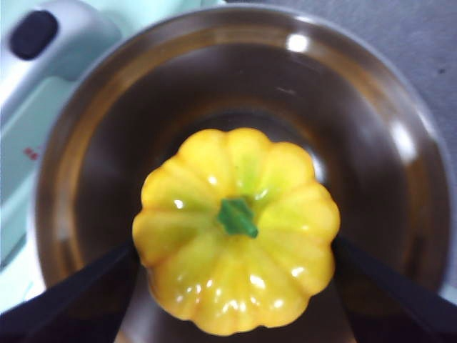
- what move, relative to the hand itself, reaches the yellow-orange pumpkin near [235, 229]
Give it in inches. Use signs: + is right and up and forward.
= [0.0, 0.8, -0.7]
